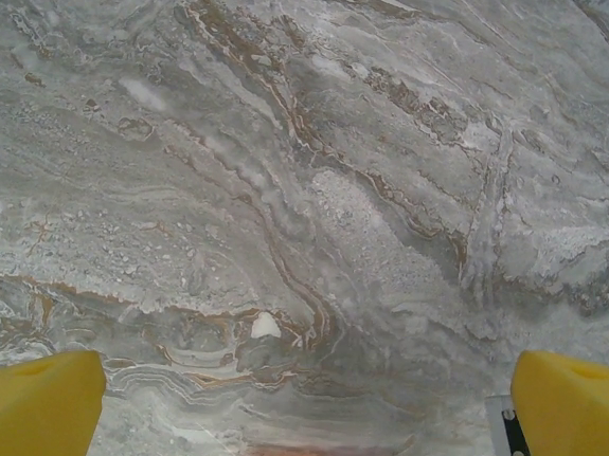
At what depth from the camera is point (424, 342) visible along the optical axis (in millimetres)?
348

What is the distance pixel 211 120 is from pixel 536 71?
1.324 ft

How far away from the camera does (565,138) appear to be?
1.599 ft

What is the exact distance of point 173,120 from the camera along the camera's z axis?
28.6 centimetres

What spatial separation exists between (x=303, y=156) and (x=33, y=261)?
0.640 feet

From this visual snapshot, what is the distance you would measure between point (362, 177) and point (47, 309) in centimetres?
24.3

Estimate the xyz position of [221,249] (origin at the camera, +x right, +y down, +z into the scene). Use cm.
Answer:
(-5.7, 1.4, 28.6)

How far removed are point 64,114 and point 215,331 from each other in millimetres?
168

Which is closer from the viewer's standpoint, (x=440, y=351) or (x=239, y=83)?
(x=239, y=83)

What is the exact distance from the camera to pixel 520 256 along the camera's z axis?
16.46 inches

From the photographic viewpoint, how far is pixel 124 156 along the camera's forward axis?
0.27 metres

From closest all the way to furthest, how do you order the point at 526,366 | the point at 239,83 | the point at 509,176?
the point at 526,366, the point at 239,83, the point at 509,176

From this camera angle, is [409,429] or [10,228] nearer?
[10,228]

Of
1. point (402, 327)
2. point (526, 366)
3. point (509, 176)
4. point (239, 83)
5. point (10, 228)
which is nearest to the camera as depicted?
point (526, 366)

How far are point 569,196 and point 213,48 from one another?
1.368 feet

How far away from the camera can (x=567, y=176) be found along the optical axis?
0.47m

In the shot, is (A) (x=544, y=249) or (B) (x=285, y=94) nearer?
(B) (x=285, y=94)

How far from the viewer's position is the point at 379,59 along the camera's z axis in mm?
379

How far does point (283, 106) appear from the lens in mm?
326

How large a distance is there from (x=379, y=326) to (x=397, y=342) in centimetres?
2.1

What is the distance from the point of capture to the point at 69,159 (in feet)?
0.83

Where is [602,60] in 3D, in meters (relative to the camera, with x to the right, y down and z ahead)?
(0.404, -0.227, 0.555)

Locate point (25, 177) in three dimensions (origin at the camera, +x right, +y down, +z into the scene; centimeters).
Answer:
(-16.4, -3.0, 24.1)
